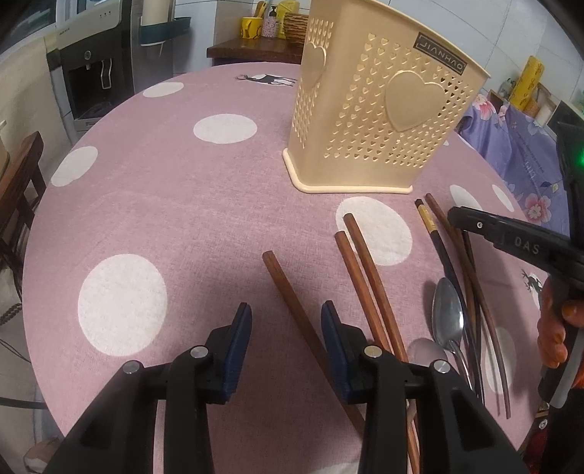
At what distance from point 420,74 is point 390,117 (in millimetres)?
42

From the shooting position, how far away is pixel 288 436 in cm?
9.1

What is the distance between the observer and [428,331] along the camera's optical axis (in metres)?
0.141

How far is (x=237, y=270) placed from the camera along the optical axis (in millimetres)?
143

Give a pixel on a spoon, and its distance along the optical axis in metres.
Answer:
(446,312), 0.134 metres

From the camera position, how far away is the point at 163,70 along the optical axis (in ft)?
1.919

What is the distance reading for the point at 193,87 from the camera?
0.298m

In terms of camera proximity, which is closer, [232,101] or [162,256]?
[162,256]

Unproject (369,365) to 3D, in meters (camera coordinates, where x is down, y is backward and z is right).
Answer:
(0.043, -0.068, 0.027)

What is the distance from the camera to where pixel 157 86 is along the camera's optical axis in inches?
11.64

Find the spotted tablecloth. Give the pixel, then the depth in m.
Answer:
[152,205], 0.158 m

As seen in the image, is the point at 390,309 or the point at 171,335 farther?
the point at 390,309

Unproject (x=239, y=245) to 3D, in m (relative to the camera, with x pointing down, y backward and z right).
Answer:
(0.006, -0.153, -0.035)

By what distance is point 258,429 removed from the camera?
9.1 centimetres

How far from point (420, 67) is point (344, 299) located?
0.163 metres

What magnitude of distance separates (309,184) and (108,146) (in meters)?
0.233

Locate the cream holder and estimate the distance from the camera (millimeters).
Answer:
(362,118), 142 millimeters

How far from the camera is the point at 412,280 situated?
0.163 meters

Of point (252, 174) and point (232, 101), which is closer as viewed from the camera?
point (252, 174)

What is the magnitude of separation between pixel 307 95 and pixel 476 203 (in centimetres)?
28.6
